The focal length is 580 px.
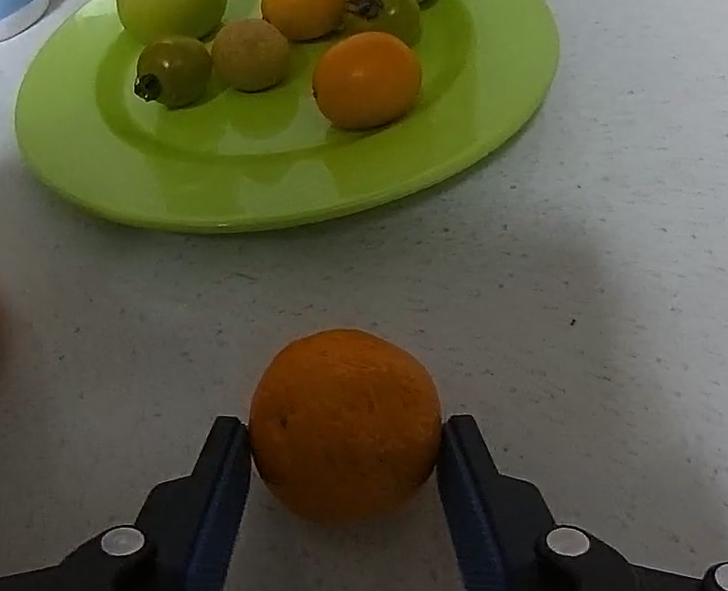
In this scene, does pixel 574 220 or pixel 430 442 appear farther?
pixel 574 220

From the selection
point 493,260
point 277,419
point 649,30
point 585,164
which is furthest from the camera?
point 649,30

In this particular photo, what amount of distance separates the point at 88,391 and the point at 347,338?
0.269 feet

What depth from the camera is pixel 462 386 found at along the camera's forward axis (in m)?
0.146

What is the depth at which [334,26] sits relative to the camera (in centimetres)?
21.5

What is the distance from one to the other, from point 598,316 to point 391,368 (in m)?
0.074

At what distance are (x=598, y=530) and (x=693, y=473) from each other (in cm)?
3.1

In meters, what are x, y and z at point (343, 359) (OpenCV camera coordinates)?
(-0.004, 0.012, 0.112)

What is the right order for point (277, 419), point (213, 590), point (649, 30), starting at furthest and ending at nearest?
point (649, 30) → point (277, 419) → point (213, 590)

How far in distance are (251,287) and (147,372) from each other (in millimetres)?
38

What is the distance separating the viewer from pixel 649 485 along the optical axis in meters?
0.127

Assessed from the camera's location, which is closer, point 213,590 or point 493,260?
point 213,590

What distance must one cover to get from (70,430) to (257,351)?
57 millimetres

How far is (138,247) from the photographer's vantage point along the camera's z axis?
0.176 m

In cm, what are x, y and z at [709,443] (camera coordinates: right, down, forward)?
(9.1, 4.0, 13.1)

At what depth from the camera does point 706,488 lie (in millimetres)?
124

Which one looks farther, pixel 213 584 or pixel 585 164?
pixel 585 164

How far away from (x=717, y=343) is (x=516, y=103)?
9.7 centimetres

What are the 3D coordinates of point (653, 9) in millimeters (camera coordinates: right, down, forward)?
(150, -143, 245)

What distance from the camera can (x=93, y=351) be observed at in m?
0.156

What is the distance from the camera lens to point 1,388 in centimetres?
15.0

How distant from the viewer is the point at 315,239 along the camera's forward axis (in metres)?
0.174

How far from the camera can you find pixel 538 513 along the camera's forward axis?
0.284 ft
